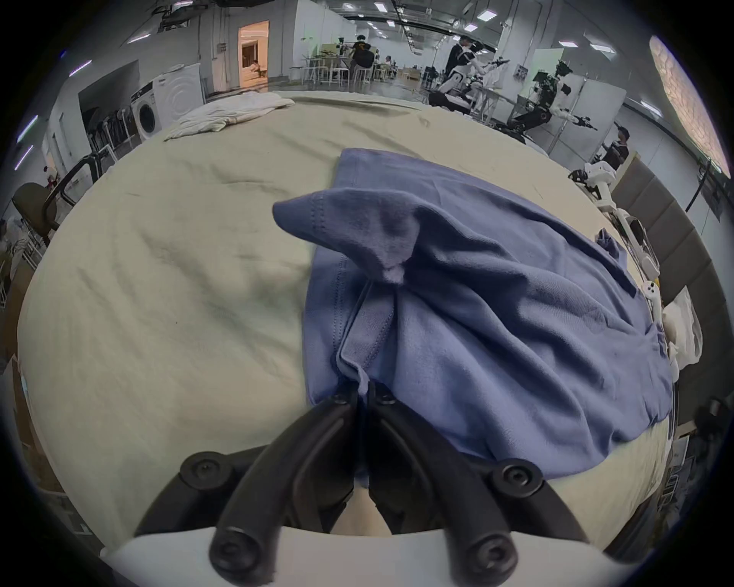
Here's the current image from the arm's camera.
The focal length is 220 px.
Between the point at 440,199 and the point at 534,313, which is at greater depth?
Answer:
the point at 440,199
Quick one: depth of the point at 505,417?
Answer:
0.094m
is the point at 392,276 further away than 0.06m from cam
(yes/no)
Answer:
yes
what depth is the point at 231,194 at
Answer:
0.157m
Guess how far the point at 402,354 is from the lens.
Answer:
0.110m
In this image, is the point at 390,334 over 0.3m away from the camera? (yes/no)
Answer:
no
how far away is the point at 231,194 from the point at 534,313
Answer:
0.264m
